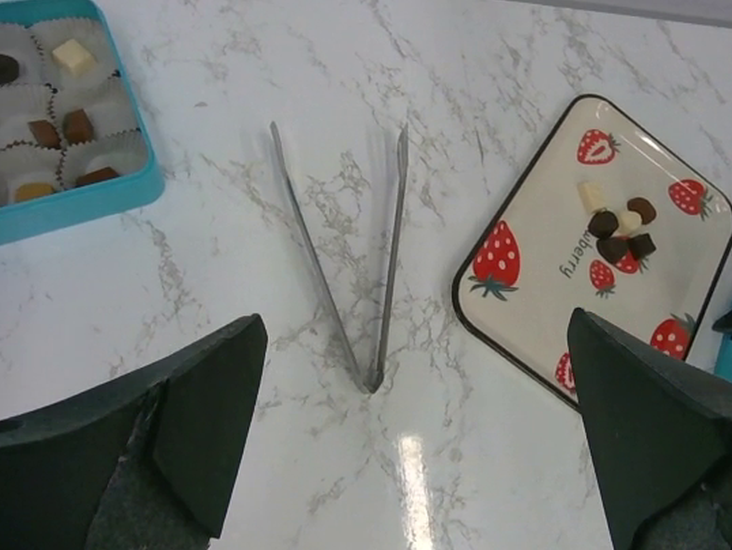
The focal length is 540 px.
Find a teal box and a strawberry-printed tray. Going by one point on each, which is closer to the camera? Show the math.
Teal box: pixel (11, 223), depth ≈ 41.7 cm
Strawberry-printed tray: pixel (535, 266), depth ≈ 57.8 cm
Comparison: 41.7 < 57.8
Closer: teal box
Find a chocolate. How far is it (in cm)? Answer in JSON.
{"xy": [640, 204], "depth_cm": 63.0}
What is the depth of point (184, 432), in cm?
9.9
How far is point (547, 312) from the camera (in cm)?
56.7
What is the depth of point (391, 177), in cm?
56.3
